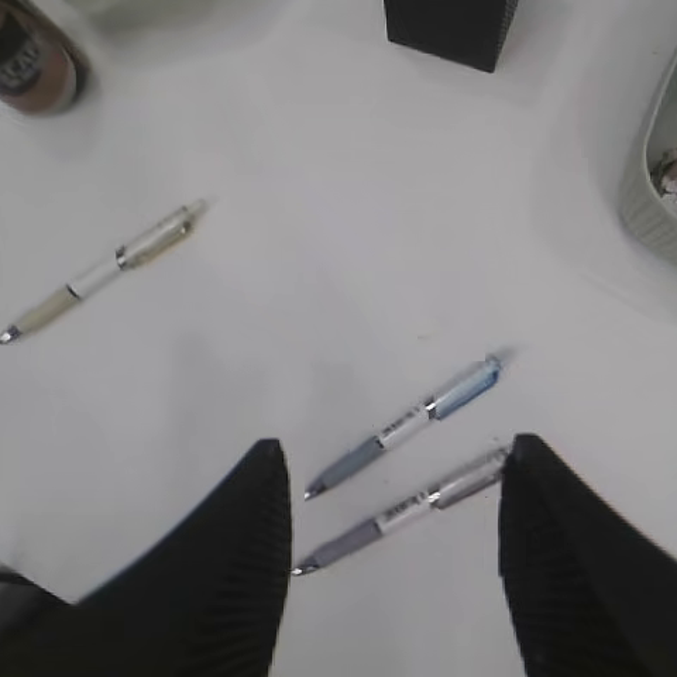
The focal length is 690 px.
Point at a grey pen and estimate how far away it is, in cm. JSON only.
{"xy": [481, 374], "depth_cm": 40.9}
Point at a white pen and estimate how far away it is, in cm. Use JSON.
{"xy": [177, 226], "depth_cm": 43.2}
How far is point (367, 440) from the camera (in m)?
0.41
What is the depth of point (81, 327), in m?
0.43
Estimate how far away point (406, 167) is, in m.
0.43
